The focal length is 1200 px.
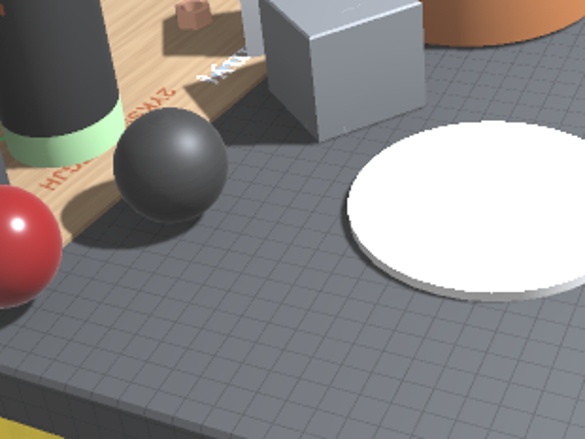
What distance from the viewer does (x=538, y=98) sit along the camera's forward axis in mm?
491

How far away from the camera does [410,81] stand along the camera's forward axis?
0.483 m

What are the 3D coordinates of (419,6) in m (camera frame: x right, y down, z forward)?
(0.049, -0.082, 0.465)

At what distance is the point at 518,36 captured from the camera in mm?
523

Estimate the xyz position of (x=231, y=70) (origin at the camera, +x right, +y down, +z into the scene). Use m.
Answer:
(-0.027, -0.066, 0.529)

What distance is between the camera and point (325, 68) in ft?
1.513

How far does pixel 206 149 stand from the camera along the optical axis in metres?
0.425

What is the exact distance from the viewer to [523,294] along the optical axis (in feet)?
1.299

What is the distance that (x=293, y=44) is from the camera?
46.8 cm

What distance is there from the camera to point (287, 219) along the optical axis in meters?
0.443

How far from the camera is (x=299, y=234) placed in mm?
435
